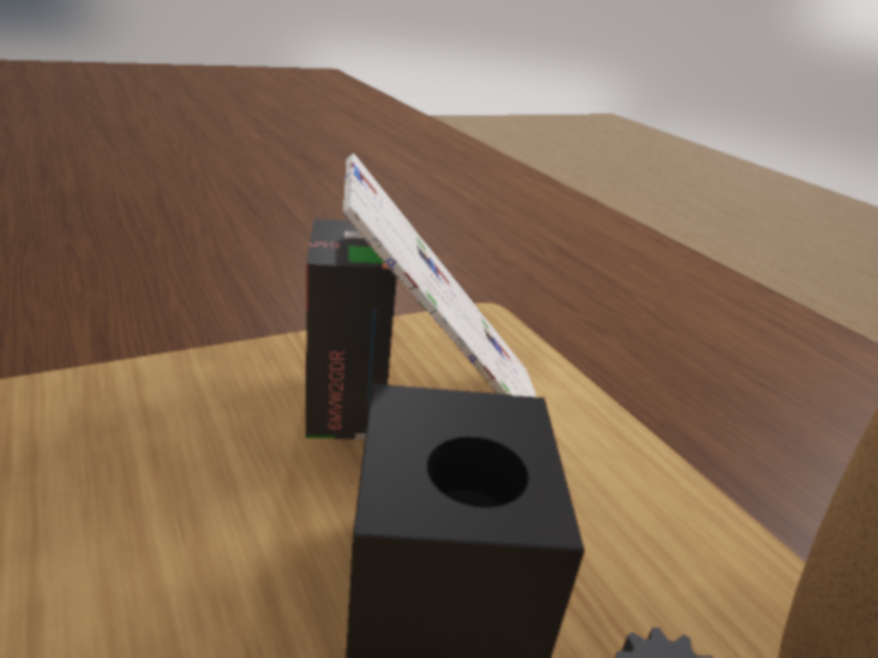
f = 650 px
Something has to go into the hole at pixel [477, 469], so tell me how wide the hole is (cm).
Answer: 2.9
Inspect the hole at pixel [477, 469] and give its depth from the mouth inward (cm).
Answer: 2.2
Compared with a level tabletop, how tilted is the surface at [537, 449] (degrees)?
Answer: 0
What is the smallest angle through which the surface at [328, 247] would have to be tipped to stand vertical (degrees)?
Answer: 90
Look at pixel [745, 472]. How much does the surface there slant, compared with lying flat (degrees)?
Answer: 0
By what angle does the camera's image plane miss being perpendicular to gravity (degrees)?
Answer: 60
